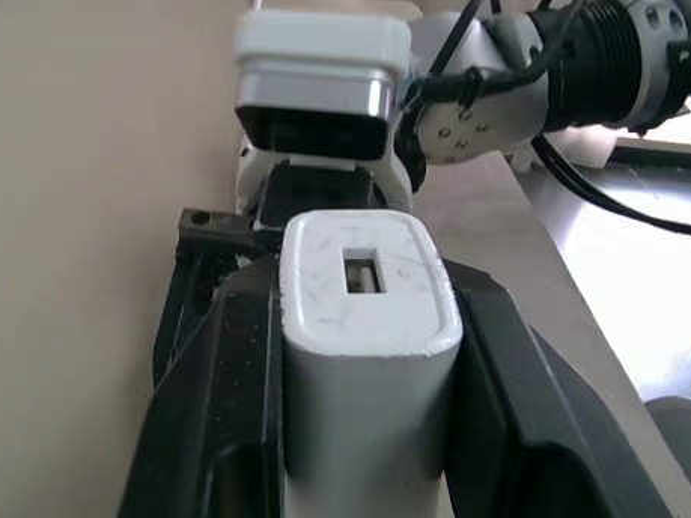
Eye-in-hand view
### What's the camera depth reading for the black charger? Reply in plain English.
This photo doesn't show any black charger.

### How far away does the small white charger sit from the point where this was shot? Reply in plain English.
Somewhere near 2.7 inches.

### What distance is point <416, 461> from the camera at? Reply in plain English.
Point <416, 461> sits about 3.0 inches away.

